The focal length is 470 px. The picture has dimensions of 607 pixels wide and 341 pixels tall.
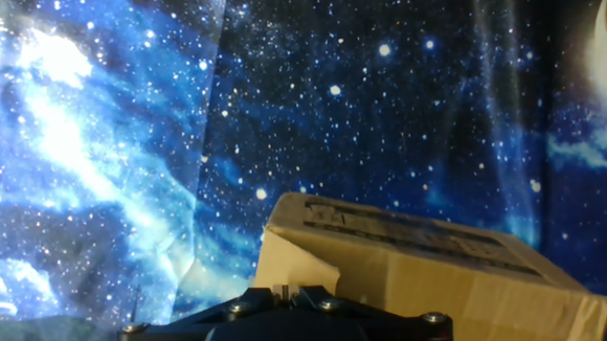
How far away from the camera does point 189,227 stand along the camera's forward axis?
1.377 feet

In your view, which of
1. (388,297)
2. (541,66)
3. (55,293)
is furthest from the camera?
(55,293)

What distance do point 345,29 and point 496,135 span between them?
0.15 metres

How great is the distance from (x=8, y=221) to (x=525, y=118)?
456 mm

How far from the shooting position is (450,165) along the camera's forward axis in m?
0.41

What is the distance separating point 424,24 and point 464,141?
10.4cm

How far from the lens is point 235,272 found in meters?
0.42

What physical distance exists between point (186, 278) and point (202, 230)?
0.153 ft

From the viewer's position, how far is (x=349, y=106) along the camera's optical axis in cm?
40.4

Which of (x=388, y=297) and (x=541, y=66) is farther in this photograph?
(x=541, y=66)

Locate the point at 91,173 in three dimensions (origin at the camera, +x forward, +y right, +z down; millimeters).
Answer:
(415, -187, 2)

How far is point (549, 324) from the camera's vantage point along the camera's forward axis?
230mm

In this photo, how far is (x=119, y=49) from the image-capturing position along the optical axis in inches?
15.77

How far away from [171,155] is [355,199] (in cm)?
16.5

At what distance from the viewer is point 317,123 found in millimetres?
406

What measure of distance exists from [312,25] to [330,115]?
0.252 feet

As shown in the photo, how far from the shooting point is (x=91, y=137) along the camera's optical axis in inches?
16.16

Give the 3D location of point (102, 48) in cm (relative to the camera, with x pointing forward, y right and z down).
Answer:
(40.1, -17.2, -10.4)

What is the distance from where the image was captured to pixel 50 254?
1.392 feet

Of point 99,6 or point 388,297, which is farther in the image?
point 99,6

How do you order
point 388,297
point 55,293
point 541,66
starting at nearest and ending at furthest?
point 388,297 < point 541,66 < point 55,293

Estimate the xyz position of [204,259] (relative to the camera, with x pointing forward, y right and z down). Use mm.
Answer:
(423, -88, 80)
